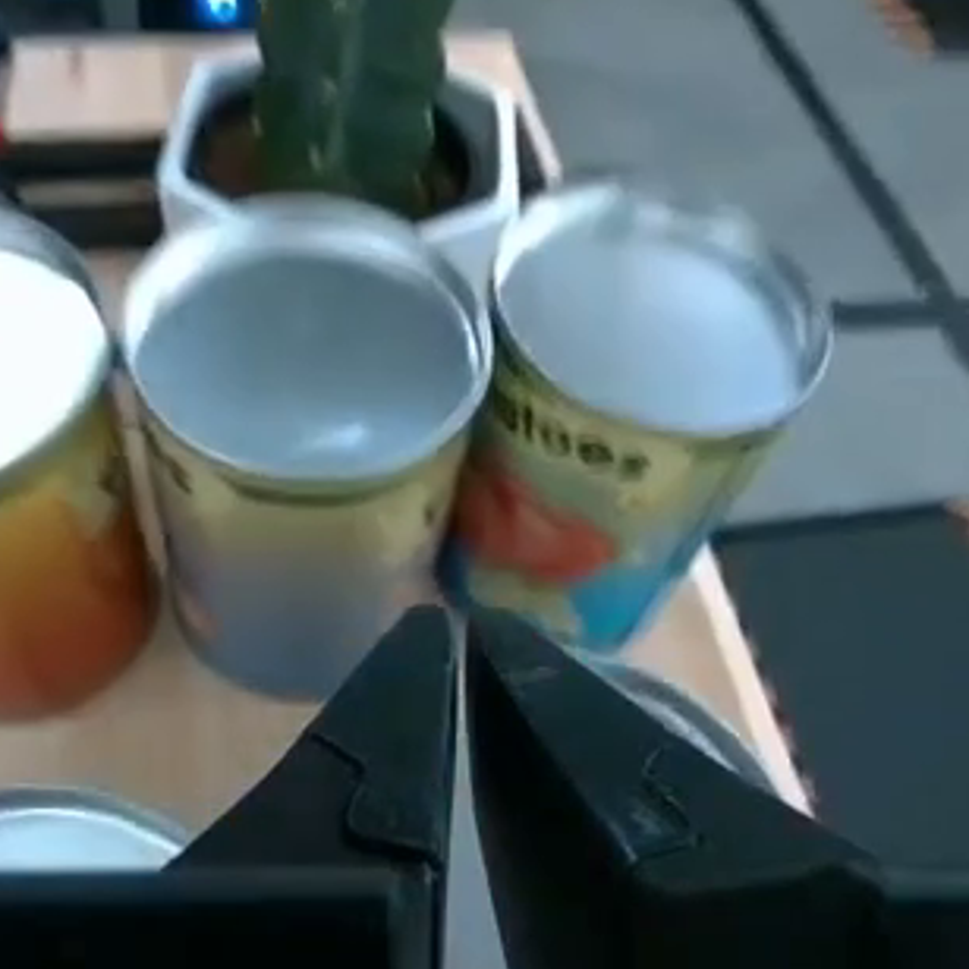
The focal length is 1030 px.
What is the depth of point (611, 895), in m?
0.06
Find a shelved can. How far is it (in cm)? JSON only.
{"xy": [306, 331], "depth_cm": 18.9}
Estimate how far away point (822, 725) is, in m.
1.25
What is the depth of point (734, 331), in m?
0.20
